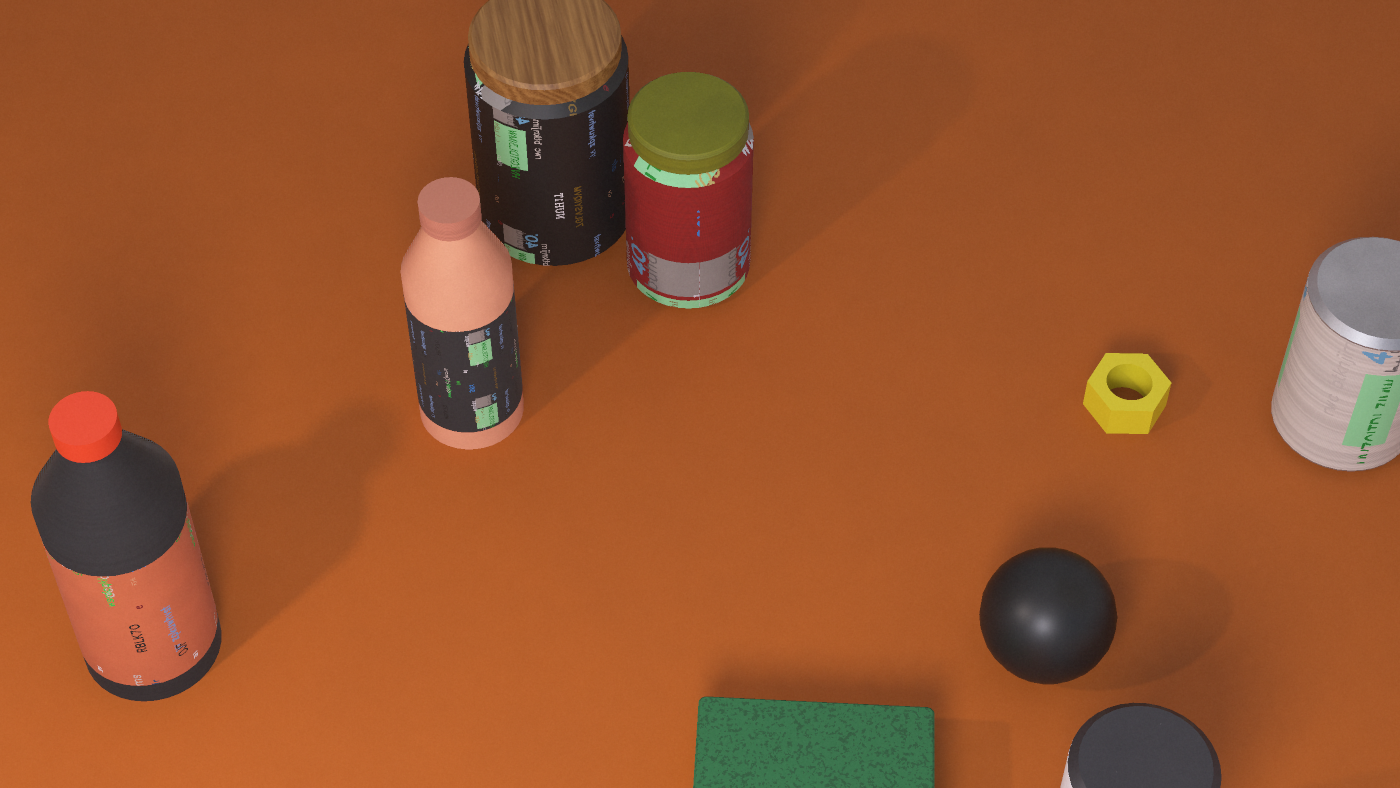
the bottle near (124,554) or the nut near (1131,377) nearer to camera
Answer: Comparing the bottle near (124,554) with the nut near (1131,377), the nearer to the camera is the bottle.
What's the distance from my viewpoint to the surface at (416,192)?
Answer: Looking through the camera, the surface at (416,192) is about 1.47 meters away.
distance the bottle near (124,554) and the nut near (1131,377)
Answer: The actual distance between the bottle near (124,554) and the nut near (1131,377) is close to 0.54 meters.
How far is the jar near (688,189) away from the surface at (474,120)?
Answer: As the crow flies, the jar near (688,189) to the surface at (474,120) is 0.13 meters.
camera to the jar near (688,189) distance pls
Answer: The jar near (688,189) sits 1.33 meters from the camera.
